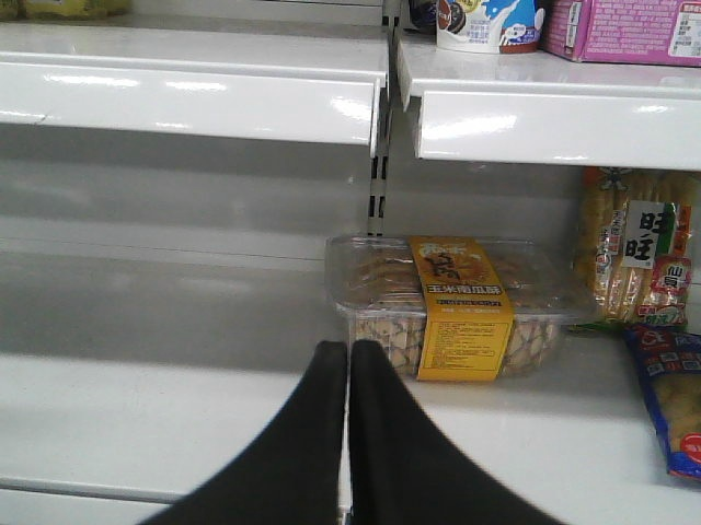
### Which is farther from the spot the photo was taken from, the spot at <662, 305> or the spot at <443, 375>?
the spot at <662, 305>

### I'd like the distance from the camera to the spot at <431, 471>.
69 mm

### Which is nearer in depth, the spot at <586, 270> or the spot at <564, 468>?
the spot at <564, 468>

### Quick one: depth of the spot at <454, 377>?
497 mm

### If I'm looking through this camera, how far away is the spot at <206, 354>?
536 mm

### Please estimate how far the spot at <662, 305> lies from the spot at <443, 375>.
260 mm

